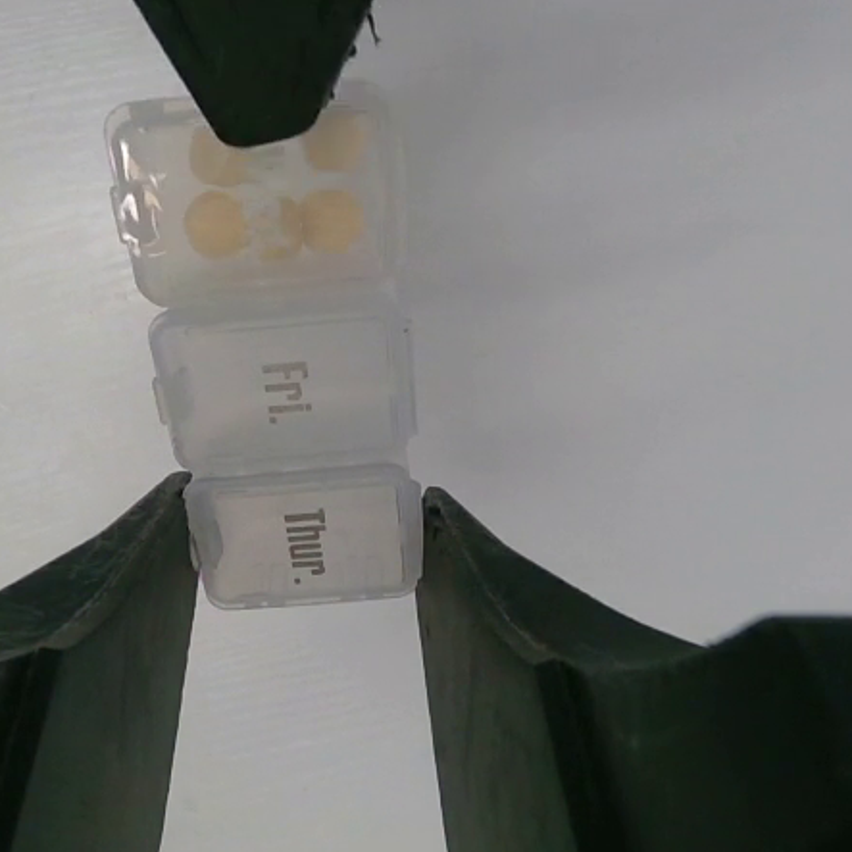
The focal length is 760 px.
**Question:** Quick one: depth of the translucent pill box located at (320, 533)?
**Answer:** 0.125 meters

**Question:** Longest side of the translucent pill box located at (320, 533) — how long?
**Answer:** 0.038 meters

